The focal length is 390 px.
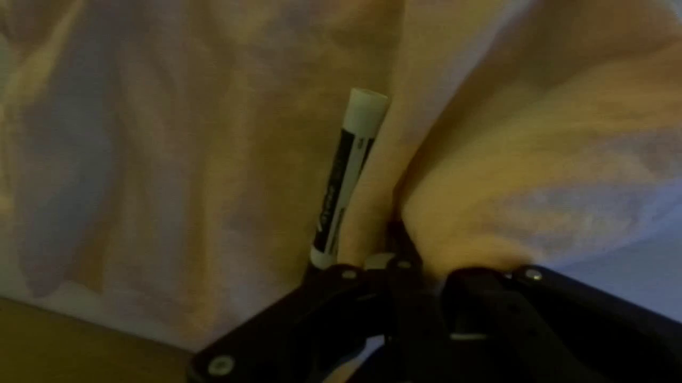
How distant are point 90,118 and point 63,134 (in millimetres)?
17

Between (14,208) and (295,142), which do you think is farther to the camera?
(14,208)

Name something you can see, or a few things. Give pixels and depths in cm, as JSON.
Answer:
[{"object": "marker", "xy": [343, 175], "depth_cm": 18.1}]

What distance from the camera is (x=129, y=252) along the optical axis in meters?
0.243

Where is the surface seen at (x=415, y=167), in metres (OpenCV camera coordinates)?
(0.031, -0.011, 0.164)

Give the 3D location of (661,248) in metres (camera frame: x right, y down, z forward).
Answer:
(0.145, 0.025, 0.178)

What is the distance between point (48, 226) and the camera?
23.6 centimetres

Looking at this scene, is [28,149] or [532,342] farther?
[28,149]

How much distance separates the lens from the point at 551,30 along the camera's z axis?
151mm

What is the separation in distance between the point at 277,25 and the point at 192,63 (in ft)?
0.161

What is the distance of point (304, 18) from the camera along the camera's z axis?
0.181m

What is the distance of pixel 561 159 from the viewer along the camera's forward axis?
0.466 feet

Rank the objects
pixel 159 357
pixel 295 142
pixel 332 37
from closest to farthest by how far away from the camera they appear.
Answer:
pixel 332 37, pixel 295 142, pixel 159 357

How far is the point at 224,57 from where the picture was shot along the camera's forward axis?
0.194 metres

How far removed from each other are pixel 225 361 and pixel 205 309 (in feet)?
0.564

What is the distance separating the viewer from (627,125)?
142mm

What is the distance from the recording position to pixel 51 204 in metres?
0.229

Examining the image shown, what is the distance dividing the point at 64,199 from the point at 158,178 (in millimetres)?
61
